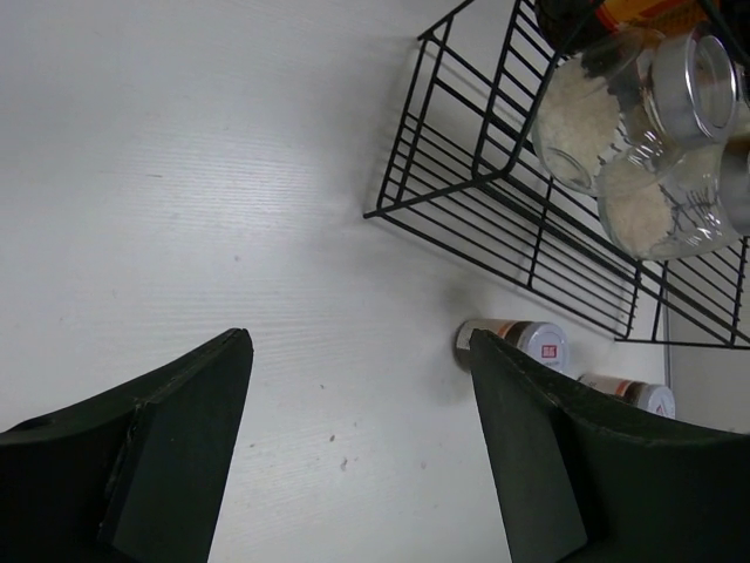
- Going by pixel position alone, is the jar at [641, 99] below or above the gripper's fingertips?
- Above
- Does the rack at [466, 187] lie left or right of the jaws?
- Right
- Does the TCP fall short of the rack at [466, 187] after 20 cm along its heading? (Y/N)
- N
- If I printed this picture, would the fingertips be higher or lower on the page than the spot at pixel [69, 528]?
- Higher
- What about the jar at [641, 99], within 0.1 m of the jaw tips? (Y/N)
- N
